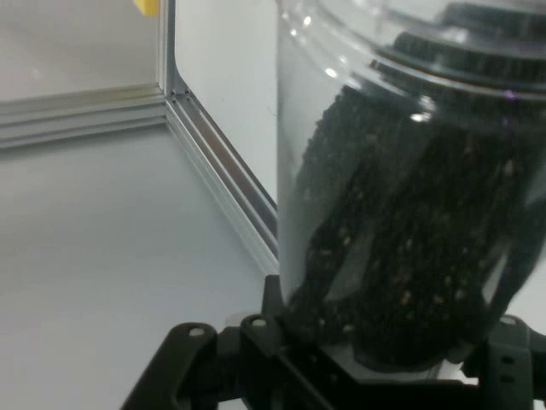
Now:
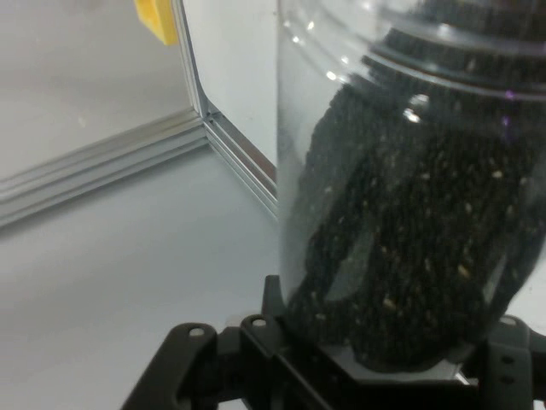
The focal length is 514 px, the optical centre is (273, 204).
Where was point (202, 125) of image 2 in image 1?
[164, 103]
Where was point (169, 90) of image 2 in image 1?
[134, 64]
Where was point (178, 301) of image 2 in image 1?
[109, 271]
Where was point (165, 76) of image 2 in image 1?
[133, 49]
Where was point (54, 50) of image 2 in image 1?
out of view
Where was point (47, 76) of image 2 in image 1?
[8, 20]
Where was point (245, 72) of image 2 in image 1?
[227, 53]
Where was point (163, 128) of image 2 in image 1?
[123, 97]
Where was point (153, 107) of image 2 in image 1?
[115, 76]
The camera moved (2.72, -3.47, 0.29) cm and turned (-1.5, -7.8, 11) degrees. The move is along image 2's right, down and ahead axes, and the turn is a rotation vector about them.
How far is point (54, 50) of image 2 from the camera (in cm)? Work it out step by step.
Same point in image 1: out of view, so can't triangulate
Depth ≈ 122.1 cm
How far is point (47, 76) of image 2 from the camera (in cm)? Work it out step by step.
Same point in image 1: (8, 20)
Lens distortion: small
Corrected for the turn = (8, 20) rotated by (1.5, 7.8, -11) degrees = (60, 61)
Parallax in y = 61 - 76 = -15 px
Pixels from centre = 61 - 204 = -143 px
Depth = (focal length × move down - pixels from centre × move ahead) / parallax = (514 × (-3.47) - (-143) × 0.29) / (-15) = (-1783.58 - (-41.47)) / (-15) = -1742.11 / (-15) = 116.1 cm
